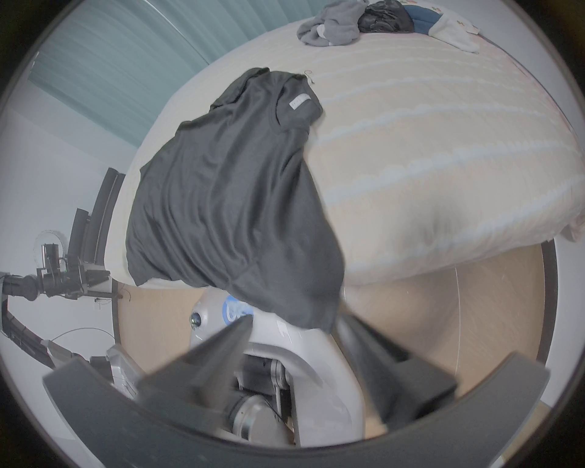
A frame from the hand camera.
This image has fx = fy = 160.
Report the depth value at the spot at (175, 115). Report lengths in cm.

46.8

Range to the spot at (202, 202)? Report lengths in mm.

208

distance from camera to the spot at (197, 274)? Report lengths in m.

0.196

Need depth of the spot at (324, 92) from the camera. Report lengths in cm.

18.4

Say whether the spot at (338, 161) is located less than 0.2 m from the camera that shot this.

Yep.

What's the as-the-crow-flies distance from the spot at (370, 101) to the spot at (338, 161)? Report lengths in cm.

11.0

